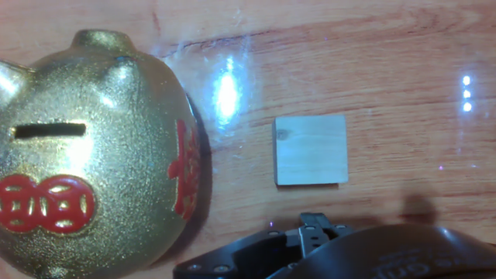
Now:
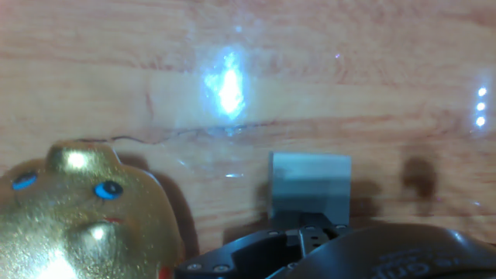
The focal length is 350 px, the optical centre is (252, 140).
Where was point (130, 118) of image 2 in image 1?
[140, 35]
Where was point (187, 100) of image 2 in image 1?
[190, 16]
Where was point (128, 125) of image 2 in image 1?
[138, 42]
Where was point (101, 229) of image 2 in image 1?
[128, 69]
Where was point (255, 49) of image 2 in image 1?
out of view
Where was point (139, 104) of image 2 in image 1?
[147, 22]
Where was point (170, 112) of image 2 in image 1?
[176, 28]
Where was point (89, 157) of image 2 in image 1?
[110, 37]
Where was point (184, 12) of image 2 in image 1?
out of view
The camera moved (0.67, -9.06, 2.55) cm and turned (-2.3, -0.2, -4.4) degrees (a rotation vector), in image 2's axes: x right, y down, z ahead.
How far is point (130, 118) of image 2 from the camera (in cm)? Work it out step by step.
Match in image 1: (140, 35)
Lens distortion: small
Without the rotation = (140, 35) rotated by (2.3, 0.2, 4.4) degrees = (149, 11)
Parallax in y = 11 - 118 = -107 px
Pixels from centre = 11 - 140 = -129 px
Depth = (focal length * move down - pixels from centre * move ahead) / parallax = (350 * (-9.06) - (-129) * 2.55) / (-107) = (-3171 - (-328.95)) / (-107) = -2842.05 / (-107) = 26.6 cm
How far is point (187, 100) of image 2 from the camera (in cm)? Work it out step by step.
Match in image 1: (190, 16)
Lens distortion: small
Without the rotation = (190, 16) rotated by (2.3, 0.2, 4.4) degrees = (201, -4)
Parallax in y = -4 - 100 = -104 px
Pixels from centre = -4 - 140 = -144 px
Depth = (focal length * move down - pixels from centre * move ahead) / parallax = (350 * (-9.06) - (-144) * 2.55) / (-104) = (-3171 - (-367.2)) / (-104) = -2803.8 / (-104) = 27.0 cm
